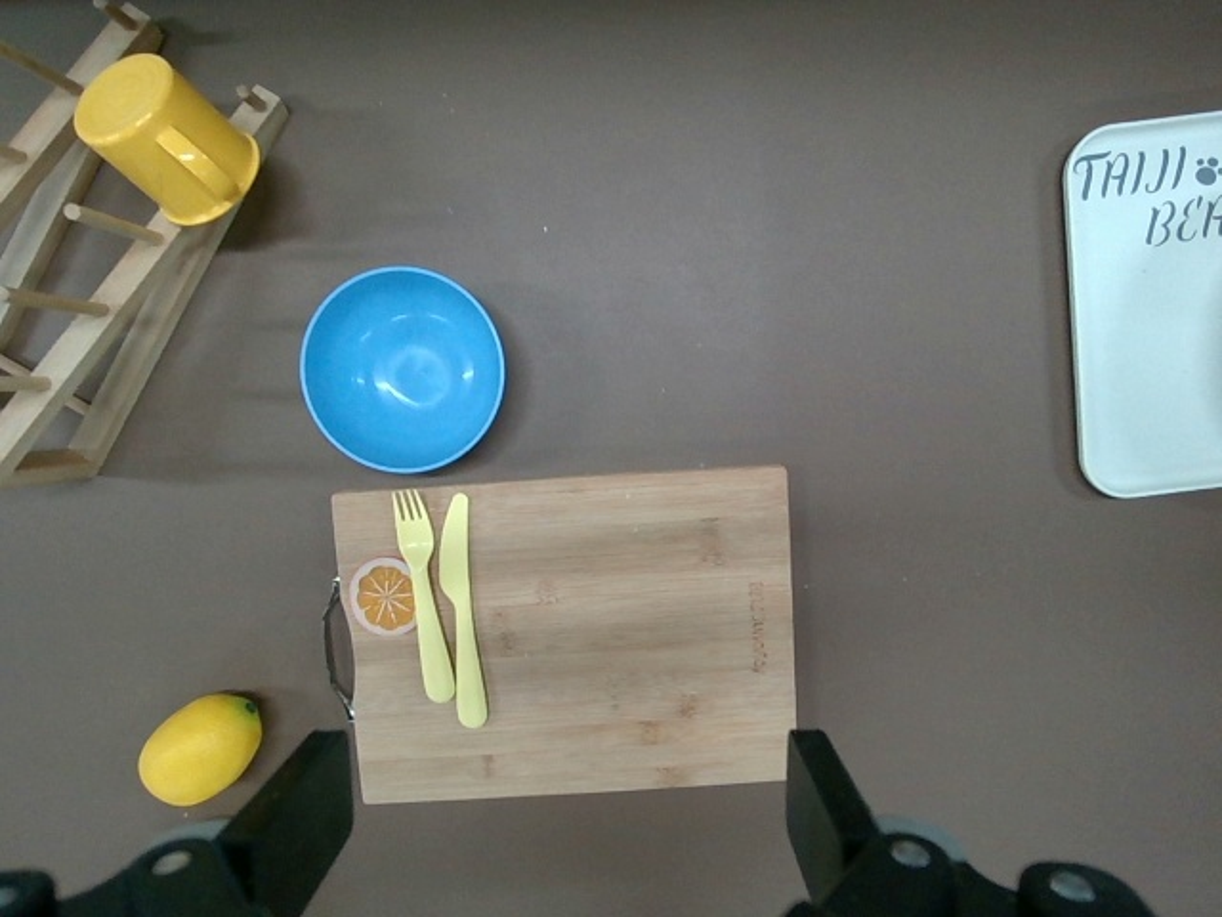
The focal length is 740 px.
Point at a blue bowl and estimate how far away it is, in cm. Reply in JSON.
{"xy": [401, 348], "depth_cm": 52.1}
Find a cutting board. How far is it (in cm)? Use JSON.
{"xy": [634, 593], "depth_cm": 53.9}
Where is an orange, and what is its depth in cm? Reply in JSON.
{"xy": [379, 597], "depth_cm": 53.7}
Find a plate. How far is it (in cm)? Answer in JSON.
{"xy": [1142, 180], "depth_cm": 52.4}
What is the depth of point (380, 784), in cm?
55.3
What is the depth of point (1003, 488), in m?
0.545
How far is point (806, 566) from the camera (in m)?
0.550
